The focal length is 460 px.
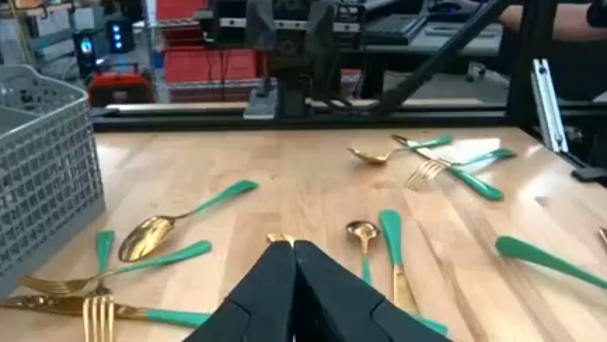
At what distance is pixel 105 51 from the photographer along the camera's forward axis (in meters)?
4.188

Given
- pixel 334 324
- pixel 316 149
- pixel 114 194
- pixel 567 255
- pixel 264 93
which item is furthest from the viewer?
pixel 264 93

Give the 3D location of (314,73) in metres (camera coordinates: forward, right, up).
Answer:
(0.728, 0.016, 0.153)

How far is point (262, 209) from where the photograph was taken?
495 mm

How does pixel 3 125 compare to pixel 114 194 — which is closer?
pixel 3 125

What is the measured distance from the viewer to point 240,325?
0.207 ft

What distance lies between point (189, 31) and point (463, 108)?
5.683 ft

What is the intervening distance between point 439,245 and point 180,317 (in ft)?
0.803

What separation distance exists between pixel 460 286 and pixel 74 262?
13.39 inches

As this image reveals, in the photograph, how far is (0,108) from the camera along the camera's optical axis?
1.322 ft

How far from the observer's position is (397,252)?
0.418m

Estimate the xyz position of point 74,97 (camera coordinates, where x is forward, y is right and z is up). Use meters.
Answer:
(0.450, -0.237, 0.077)

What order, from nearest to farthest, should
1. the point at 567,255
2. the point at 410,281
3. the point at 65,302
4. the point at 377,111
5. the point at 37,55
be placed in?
the point at 65,302 → the point at 410,281 → the point at 567,255 → the point at 377,111 → the point at 37,55

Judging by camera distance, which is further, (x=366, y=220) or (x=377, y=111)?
(x=377, y=111)

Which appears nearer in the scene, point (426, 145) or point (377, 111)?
point (426, 145)

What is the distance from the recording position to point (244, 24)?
563 millimetres

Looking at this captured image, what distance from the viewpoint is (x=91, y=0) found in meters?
3.953

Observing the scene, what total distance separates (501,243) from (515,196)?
12.8 centimetres

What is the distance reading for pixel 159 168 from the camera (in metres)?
0.595

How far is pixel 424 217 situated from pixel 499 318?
0.491 feet

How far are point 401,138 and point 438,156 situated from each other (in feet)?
0.237

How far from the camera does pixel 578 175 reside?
0.576 metres

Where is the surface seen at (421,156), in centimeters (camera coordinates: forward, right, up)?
(63.6, 15.7, 1.9)
